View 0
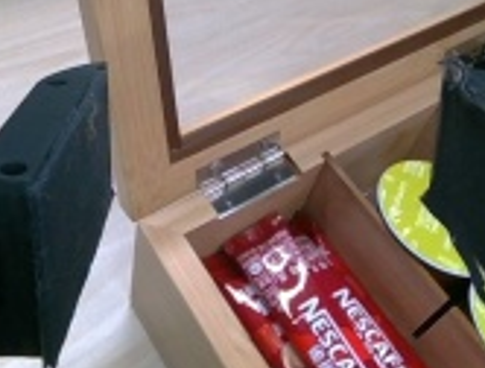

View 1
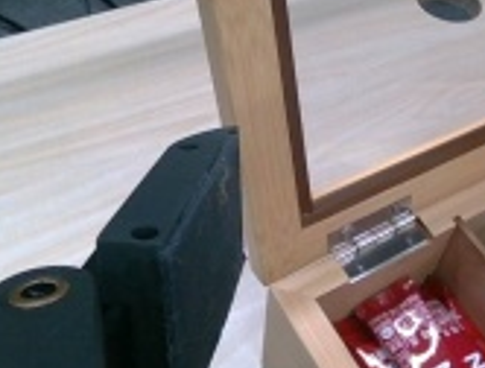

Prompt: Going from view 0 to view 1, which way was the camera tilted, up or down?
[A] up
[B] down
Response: A

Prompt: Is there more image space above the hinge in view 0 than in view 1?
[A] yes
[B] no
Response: B

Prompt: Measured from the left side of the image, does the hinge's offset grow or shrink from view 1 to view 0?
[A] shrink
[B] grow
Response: A

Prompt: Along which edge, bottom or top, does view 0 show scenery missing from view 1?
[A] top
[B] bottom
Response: B

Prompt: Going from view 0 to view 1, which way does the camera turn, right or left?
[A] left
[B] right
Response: A

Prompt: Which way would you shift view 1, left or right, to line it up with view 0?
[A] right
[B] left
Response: B

